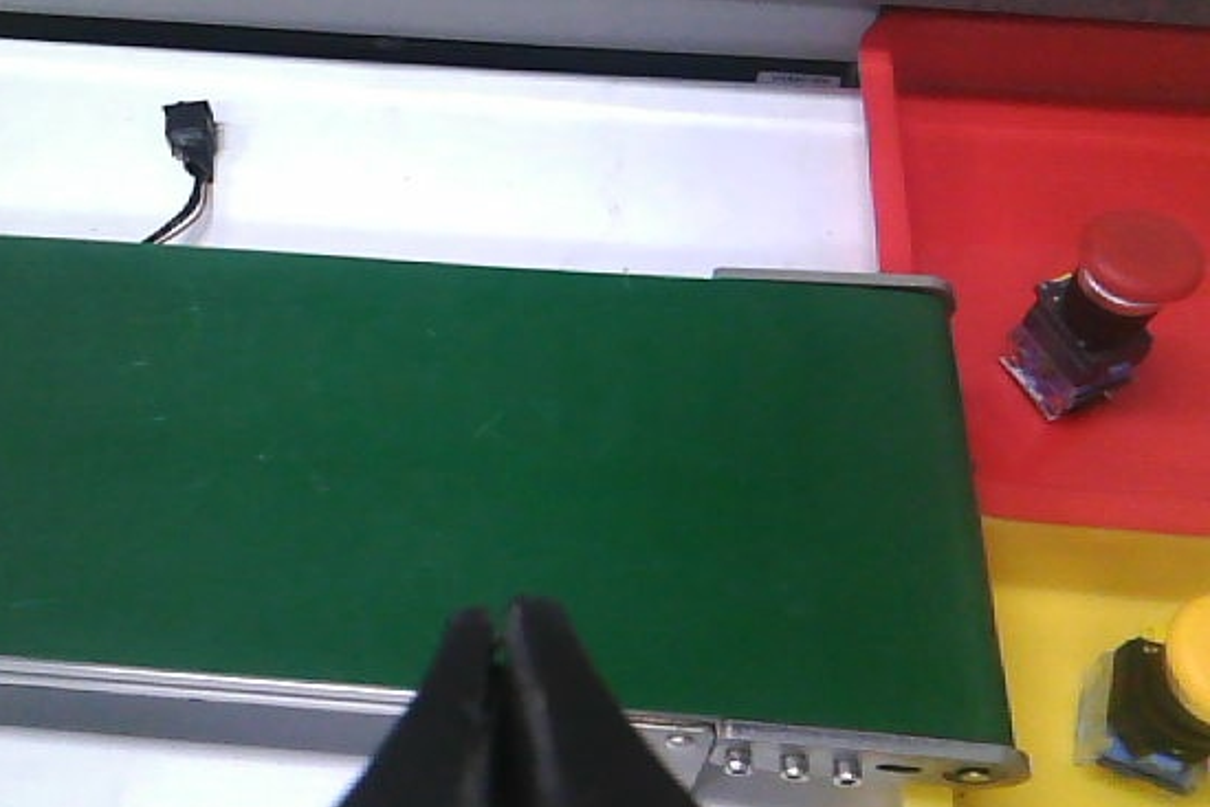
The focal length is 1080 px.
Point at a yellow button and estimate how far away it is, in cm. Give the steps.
Pixel: (1189, 638)
Opposite edges: (1188, 603), (1188, 711)
Span in pixels = 711 − 603 = 108 px
Real span ≈ 2.8 cm
Depth = focal length × real span ÷ span in pixels = 1080 × 2.8 ÷ 108 = 28.0 cm
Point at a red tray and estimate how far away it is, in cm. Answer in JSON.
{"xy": [1017, 128], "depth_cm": 48.8}
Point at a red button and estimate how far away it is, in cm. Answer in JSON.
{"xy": [1145, 256], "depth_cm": 35.2}
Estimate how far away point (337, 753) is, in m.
0.348
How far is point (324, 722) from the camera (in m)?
0.314
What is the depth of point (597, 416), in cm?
33.5
